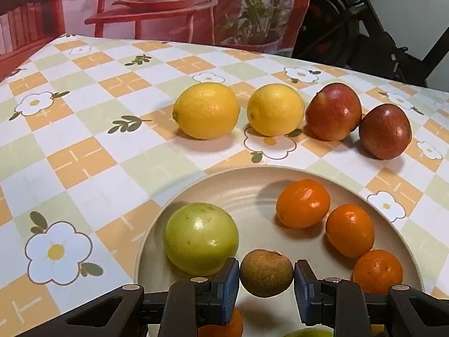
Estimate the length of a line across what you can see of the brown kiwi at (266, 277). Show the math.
True span ~ 2.3 cm
Edges: (266, 250), (266, 297)
Span in the image = 297 - 250 = 47 px
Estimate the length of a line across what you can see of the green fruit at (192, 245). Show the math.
True span ~ 4.5 cm
Edges: (174, 264), (226, 212)
Span in the image = sqrt((226 - 174)**2 + (264 - 212)**2) = 74 px
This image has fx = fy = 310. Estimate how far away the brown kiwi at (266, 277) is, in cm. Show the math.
Distance = focal length * true span / span in the image = 310 * 2.3 / 47 = 15.2 cm
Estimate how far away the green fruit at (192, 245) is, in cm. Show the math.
Distance = focal length * true span / span in the image = 310 * 4.5 / 74 = 18.9 cm
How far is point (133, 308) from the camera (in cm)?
8.2
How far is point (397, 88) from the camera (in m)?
0.53
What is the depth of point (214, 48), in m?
0.49
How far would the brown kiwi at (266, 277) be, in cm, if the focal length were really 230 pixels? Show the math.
Distance = focal length * true span / span in the image = 230 * 2.3 / 47 = 11.3 cm
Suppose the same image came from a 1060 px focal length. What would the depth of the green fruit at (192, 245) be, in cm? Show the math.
Distance = focal length * true span / span in the image = 1060 * 4.5 / 74 = 64.5 cm
